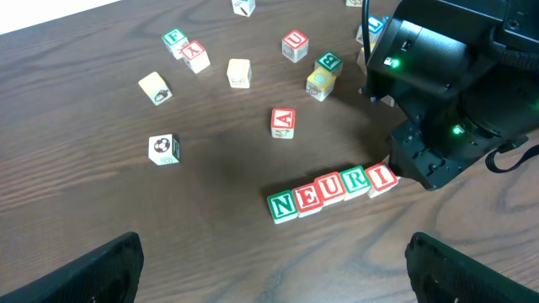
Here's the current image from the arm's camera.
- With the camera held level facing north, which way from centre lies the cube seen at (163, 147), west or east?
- West
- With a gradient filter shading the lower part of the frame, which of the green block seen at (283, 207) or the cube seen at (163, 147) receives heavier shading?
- The green block
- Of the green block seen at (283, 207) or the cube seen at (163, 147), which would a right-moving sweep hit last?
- The green block
